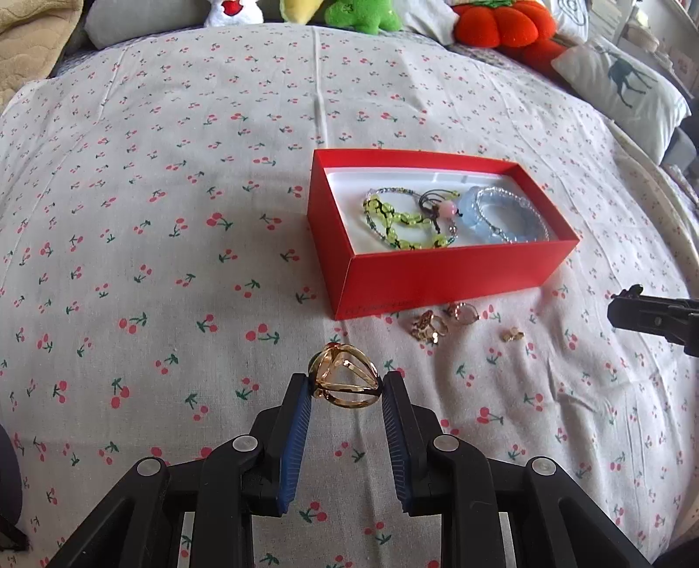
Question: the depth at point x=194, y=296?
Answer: about 0.18m

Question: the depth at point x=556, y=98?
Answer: about 0.44m

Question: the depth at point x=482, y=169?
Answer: about 0.23m

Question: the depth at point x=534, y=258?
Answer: about 0.19m

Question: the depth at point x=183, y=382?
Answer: about 0.15m

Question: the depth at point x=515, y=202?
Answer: about 0.22m

